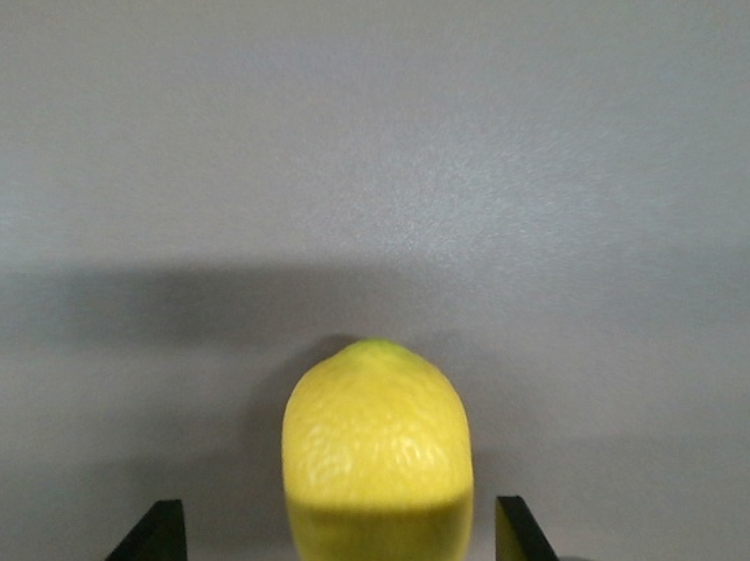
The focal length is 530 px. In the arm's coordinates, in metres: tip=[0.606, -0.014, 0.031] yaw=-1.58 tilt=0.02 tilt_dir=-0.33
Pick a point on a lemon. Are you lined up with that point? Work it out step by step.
Lemon: pixel (377, 462)
Spot straight below the gripper: (341, 505)
Offset right in the image ≈ 0.011 m
Offset up in the image ≈ 0.023 m
Image right, in the arm's axes = (cos(yaw), sin(yaw)) = (cos(-1.58), sin(-1.58)) = (-0.009, -1.000)
Image up, in the arm's axes = (-sin(yaw), cos(yaw)) = (1.000, -0.009)
Move = offset right * image right + offset up * image up = 0.011 * (-0.009, -1.000) + 0.023 * (1.000, -0.009) = (0.023, -0.011) m
Goal = tip + move = (0.606, -0.014) + (0.023, -0.011) = (0.629, -0.025) m
Distance to move = sqrt(0.023^2 + (-0.011)^2) = 0.025 m
Lined up (within 0.02 m)? 0.025 >= 0.02, so no
